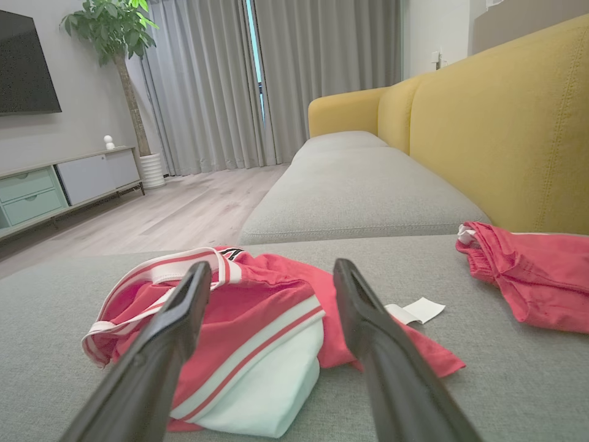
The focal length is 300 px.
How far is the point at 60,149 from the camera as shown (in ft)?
8.104

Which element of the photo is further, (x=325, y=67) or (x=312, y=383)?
(x=325, y=67)

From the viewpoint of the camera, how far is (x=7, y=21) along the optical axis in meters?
2.018

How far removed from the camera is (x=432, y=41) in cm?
223.3

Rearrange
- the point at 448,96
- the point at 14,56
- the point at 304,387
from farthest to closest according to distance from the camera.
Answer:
the point at 14,56
the point at 448,96
the point at 304,387

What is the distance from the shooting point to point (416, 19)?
2619mm

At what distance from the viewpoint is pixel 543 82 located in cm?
54.9

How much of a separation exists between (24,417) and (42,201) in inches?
91.00

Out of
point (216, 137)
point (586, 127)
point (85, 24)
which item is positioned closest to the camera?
point (586, 127)

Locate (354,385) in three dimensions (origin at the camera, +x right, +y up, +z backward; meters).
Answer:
(0.045, -0.123, -0.221)

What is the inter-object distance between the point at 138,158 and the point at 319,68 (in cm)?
219.8

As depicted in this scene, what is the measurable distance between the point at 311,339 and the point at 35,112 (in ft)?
9.717

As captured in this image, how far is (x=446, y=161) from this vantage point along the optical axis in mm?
1007

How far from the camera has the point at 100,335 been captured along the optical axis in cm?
20.9

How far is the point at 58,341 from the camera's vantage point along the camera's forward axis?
0.296 m

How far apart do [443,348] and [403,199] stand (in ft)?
1.703

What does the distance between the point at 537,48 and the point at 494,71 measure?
132mm

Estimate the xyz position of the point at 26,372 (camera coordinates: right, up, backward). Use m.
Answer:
(-0.263, -0.148, -0.258)

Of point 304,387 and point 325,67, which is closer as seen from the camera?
point 304,387

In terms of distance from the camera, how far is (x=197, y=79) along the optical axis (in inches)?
143.85

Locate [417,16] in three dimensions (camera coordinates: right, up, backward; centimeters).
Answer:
(97.2, 161.8, -257.9)

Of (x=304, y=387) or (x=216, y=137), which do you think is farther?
(x=216, y=137)

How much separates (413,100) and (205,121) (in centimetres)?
289.3
